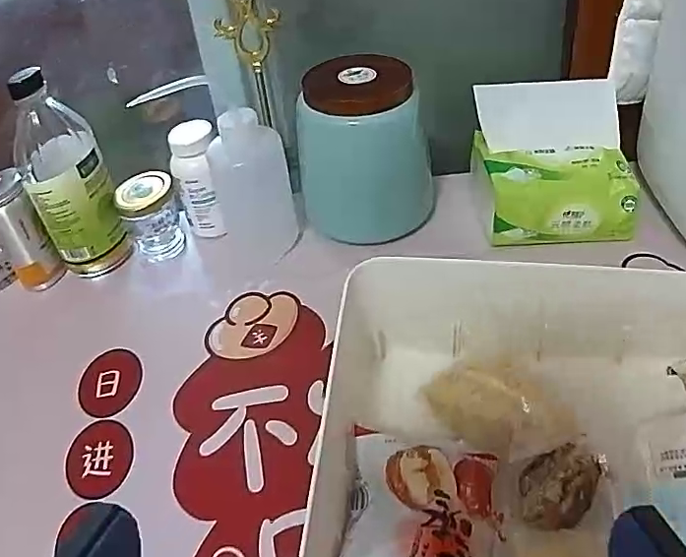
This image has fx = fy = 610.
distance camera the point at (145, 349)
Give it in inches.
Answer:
17.5 inches
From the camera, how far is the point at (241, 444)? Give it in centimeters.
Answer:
37.8 centimeters
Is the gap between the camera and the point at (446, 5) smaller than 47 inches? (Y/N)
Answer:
Y
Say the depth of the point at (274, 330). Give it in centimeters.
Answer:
44.5 centimeters
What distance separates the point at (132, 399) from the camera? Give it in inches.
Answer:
16.3 inches
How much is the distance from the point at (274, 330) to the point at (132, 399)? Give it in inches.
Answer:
4.6 inches
